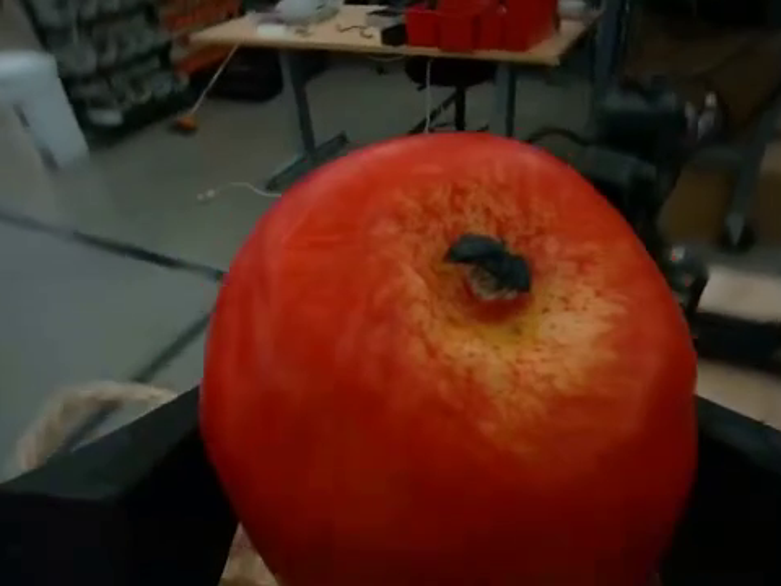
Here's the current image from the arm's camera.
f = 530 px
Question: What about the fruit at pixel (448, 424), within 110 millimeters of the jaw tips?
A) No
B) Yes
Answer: B) Yes

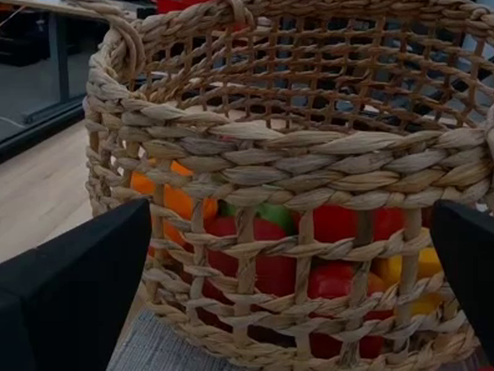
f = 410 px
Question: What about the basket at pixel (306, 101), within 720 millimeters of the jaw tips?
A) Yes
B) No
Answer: A) Yes

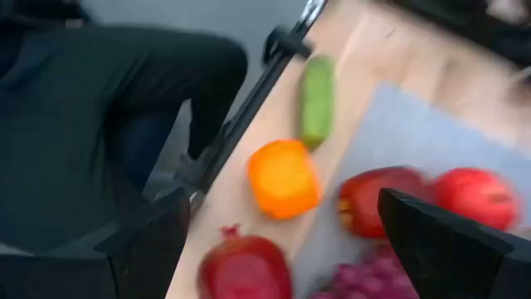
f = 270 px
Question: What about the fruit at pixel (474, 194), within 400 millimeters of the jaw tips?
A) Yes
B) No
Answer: A) Yes

